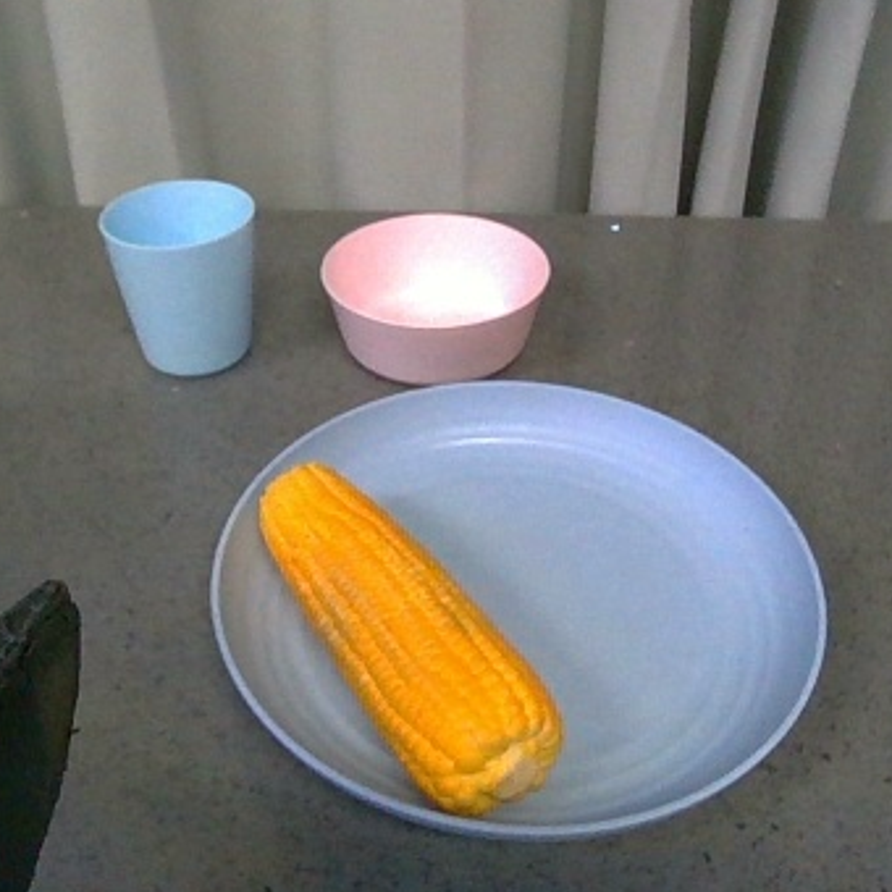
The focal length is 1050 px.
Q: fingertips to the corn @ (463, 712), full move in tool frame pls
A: right 0.2 in, down 7.0 in, forward 5.7 in
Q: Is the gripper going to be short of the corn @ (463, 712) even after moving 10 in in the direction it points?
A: no
